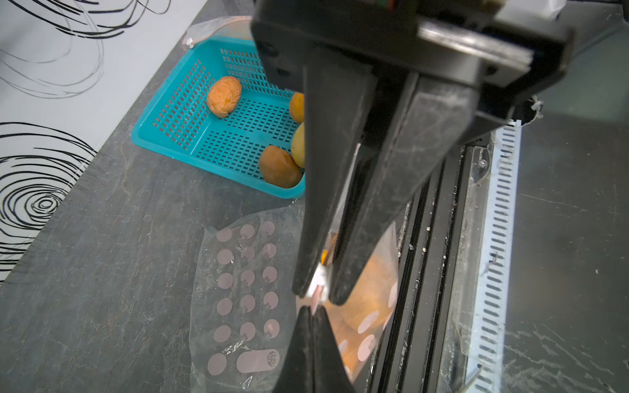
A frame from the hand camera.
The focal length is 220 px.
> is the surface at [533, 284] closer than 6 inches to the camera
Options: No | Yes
No
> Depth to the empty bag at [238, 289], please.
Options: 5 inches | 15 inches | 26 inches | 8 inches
15 inches
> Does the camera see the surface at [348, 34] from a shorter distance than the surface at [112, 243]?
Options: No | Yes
Yes
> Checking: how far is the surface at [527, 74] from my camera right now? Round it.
3 inches
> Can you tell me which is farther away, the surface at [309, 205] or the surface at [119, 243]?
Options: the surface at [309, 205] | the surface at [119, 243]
the surface at [119, 243]
